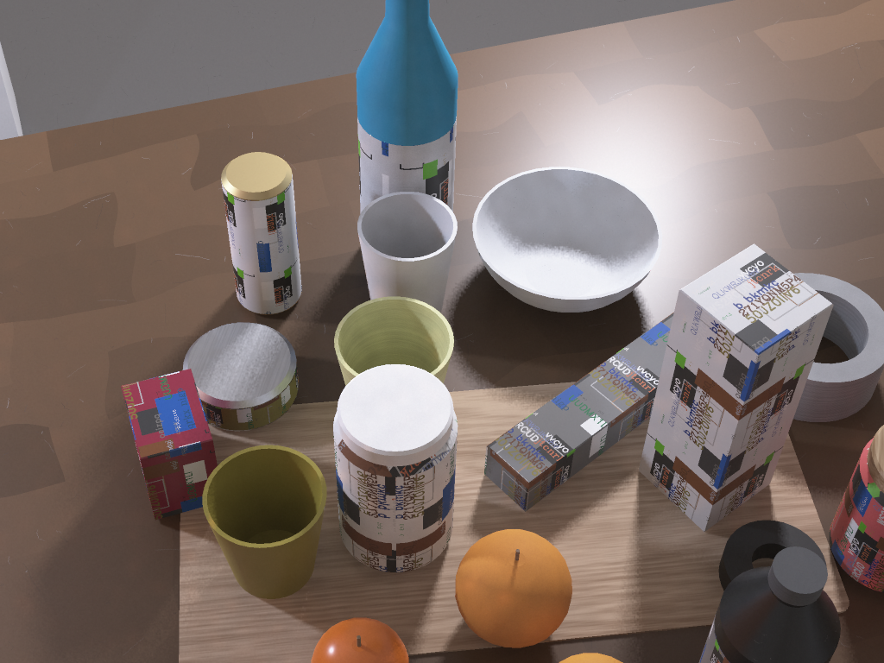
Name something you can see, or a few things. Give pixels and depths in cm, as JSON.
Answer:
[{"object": "box", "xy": [171, 440], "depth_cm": 90.8}, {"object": "bottle", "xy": [776, 614], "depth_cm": 74.7}]

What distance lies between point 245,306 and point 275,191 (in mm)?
129

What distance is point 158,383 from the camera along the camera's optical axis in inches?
37.02

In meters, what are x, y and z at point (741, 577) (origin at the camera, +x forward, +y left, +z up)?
(0.787, -0.175, -0.145)

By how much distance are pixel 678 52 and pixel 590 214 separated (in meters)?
0.279

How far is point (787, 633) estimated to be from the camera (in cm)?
74.8

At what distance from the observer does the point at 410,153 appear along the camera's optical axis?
1007 mm

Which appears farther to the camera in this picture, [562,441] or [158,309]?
[158,309]

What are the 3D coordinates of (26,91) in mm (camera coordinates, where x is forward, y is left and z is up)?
(2441, 756, 436)

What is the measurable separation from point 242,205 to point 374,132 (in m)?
0.112

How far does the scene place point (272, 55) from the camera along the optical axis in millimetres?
2528

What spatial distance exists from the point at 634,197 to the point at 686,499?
0.284 metres

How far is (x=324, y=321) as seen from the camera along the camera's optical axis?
1085 mm

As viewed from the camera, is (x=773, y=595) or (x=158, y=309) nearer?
(x=773, y=595)

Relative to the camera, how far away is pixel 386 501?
0.859 m

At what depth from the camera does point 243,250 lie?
103.2cm

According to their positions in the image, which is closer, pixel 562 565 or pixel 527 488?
pixel 562 565

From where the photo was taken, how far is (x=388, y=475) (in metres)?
0.838
